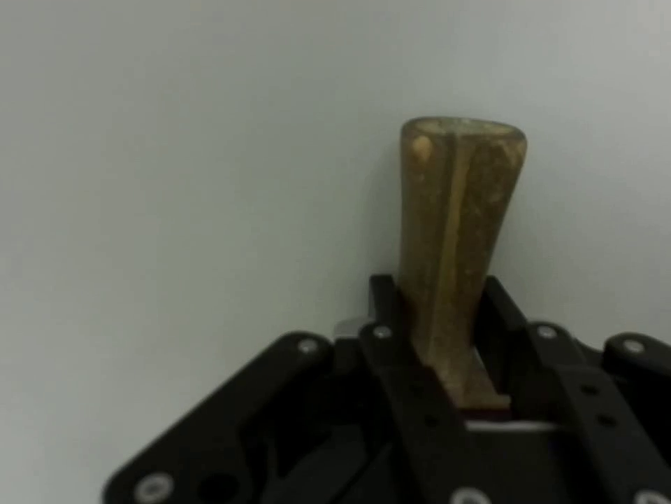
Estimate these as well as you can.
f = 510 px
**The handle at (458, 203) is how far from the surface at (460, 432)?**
Approximately 6.2cm.

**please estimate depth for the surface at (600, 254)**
Approximately 16.7cm.

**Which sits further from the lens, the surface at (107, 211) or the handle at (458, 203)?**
The surface at (107, 211).

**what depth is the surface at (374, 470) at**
Approximately 8.6cm.

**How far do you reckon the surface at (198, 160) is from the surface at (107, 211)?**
Approximately 3.3cm.

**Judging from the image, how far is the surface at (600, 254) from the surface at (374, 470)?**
Approximately 12.0cm.

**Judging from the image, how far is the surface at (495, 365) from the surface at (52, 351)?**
Approximately 14.6cm.

